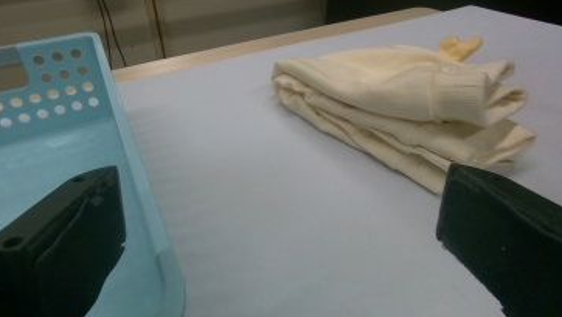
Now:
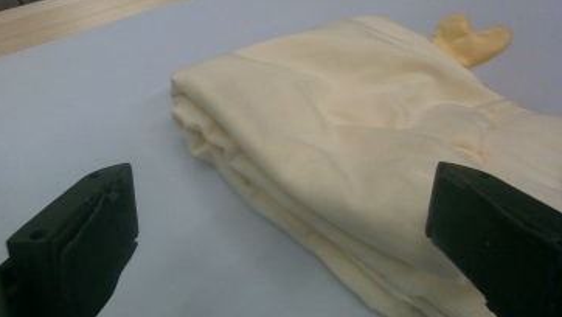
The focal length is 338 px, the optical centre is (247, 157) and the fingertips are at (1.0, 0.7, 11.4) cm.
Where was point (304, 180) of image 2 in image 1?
[349, 88]
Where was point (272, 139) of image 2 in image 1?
[332, 79]
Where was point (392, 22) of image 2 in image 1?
[408, 44]
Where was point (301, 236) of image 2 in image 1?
[350, 137]
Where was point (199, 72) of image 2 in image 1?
[292, 58]
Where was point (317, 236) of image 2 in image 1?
[359, 132]
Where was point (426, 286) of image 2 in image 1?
[419, 134]
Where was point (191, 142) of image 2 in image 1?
[284, 97]
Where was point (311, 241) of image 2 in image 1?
[355, 137]
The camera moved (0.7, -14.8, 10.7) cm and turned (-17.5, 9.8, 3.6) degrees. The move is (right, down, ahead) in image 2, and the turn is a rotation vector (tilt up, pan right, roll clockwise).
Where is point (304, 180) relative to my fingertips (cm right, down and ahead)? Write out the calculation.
Match in image 1: (349, 88)
Lens distortion: small
Without the rotation = (349, 88) rotated by (17.5, -9.8, -3.6) degrees = (288, -31)
Parallax in y = -31 - 180 = -211 px
Pixels from centre = -31 - 157 = -188 px
Depth = (focal length × move down - pixels from centre × move ahead) / parallax = (338 × (-14.8) - (-188) × 10.7) / (-211) = (-5002.4 - (-2011.6)) / (-211) = -2990.8 / (-211) = 14.2 cm
Right of the camera = (x - centre x) × depth / focal length = (304 - 247) × 14.2 / 338 = 2.4 cm
Down from the camera = (y - centre y) × depth / focal length = (180 - 157) × 14.2 / 338 = 1.0 cm
Offset = (right, down, depth) - fingertips = (2.4, 1.0, 14.2) - (1.0, 0.7, 11.4) = (1.4, 0.3, 2.8) cm
Is that point where the fingertips would close? no
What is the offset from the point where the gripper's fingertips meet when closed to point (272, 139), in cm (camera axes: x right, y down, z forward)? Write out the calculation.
Match in image 1: (332, 79)
Lens distortion: small
Without the rotation = (332, 79) rotated by (17.5, -9.8, -3.6) degrees = (270, -42)
Parallax in y = -42 - 139 = -181 px
Pixels from centre = -42 - 157 = -199 px
Depth = (focal length × move down - pixels from centre × move ahead) / parallax = (338 × (-14.8) - (-199) × 10.7) / (-181) = (-5002.4 - (-2129.3)) / (-181) = -2873.1 / (-181) = 15.9 cm
Right of the camera = (x - centre x) × depth / focal length = (272 - 247) × 15.9 / 338 = 1.2 cm
Down from the camera = (y - centre y) × depth / focal length = (139 - 157) × 15.9 / 338 = -0.8 cm
Offset = (right, down, depth) - fingertips = (1.2, -0.8, 15.9) - (1.0, 0.7, 11.4) = (0.2, -1.5, 4.5) cm
Is that point where the fingertips would close? no
